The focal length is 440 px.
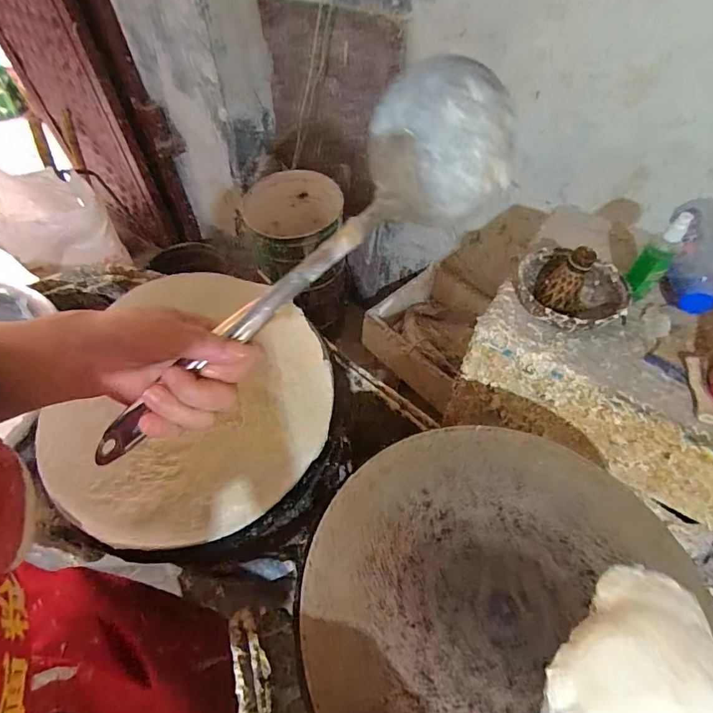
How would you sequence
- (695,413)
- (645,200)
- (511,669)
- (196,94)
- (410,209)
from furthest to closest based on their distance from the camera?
(196,94) > (645,200) > (695,413) > (511,669) > (410,209)

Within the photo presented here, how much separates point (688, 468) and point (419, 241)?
1101mm

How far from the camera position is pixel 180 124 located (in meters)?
1.44

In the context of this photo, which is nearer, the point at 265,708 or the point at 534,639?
the point at 534,639

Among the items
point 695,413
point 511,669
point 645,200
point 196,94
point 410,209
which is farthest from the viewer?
point 196,94

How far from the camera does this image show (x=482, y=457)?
515 millimetres

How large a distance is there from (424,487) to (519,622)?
0.15 meters

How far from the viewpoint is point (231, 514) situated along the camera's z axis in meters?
0.48

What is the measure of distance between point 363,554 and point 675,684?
10.67 inches

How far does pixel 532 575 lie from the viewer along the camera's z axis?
0.44 m

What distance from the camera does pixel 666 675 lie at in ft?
1.24

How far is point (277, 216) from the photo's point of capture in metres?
1.50

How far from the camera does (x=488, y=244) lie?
4.462ft

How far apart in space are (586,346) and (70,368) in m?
0.62

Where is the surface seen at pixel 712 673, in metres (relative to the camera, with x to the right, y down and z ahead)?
(0.293, 0.262, 0.385)

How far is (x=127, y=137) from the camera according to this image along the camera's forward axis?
4.941ft

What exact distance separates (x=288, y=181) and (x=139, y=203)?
2.730 feet

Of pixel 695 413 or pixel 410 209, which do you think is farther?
pixel 695 413

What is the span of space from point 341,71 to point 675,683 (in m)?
1.46

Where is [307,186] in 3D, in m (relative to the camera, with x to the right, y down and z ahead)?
(-0.162, -0.547, 1.397)

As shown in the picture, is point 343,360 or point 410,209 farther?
point 343,360

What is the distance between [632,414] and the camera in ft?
1.96

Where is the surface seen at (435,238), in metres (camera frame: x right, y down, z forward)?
(0.258, -0.395, 1.486)
